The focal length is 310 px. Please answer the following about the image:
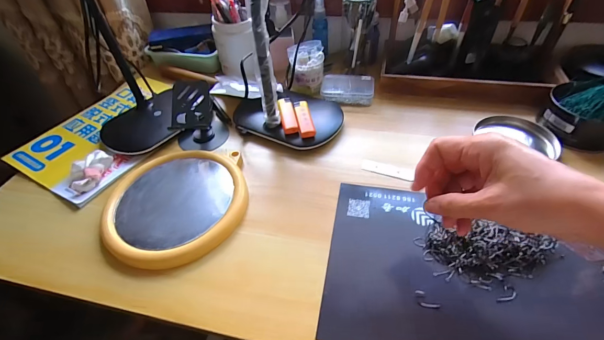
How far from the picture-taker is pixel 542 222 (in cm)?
21.6

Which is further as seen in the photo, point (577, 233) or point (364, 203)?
point (364, 203)

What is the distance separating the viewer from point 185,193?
16.12 inches

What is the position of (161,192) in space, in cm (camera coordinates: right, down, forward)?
(-19.1, 3.1, 41.4)

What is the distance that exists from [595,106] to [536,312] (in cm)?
33.2

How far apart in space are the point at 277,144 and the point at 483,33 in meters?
0.411

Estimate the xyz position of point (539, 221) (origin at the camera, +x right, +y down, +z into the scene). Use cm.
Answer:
(16.8, 3.6, 21.6)

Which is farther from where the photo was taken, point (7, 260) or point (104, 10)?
point (104, 10)

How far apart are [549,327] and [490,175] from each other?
0.183 metres

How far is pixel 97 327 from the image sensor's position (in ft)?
3.507

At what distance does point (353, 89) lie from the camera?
558mm

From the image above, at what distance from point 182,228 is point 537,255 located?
398 mm

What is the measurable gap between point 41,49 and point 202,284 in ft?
2.360

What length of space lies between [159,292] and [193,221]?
0.290 feet

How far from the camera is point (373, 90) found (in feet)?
1.816

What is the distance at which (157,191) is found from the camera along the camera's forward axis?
1.368ft

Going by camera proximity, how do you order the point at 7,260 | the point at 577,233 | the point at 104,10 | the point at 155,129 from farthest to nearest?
1. the point at 104,10
2. the point at 155,129
3. the point at 7,260
4. the point at 577,233

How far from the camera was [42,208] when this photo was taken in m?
0.413

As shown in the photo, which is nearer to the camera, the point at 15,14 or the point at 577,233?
the point at 577,233

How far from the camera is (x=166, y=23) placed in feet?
2.357

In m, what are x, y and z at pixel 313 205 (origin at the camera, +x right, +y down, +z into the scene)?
(0.015, 0.047, 0.406)

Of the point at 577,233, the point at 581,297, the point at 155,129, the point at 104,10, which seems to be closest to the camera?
the point at 577,233

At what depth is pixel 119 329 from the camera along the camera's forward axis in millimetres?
1066
